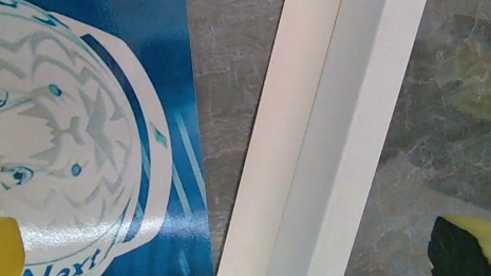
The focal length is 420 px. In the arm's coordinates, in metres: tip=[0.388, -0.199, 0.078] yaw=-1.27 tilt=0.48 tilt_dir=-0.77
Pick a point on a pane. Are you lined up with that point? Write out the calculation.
Pane: at (473, 146)
Spot straight below the gripper: (153, 145)
Offset right in the picture ≈ 0.167 m
Offset up in the picture ≈ -0.029 m
Picture right, in the arm's axes = (cos(yaw), sin(yaw)) = (cos(-1.27), sin(-1.27)) = (0.296, -0.955)
Picture up, in the arm's axes = (-sin(yaw), cos(yaw)) = (0.955, 0.296)
Move = offset right × picture right + offset up × picture up = 0.167 × (0.296, -0.955) + (-0.029) × (0.955, 0.296) = (0.022, -0.168) m
Goal = tip + move = (0.388, -0.199) + (0.022, -0.168) = (0.410, -0.367) m
Distance to move = √(0.022² + (-0.168)²) = 0.169 m
Lined up (within 0.02 m)? 0.169 ≥ 0.02, so no
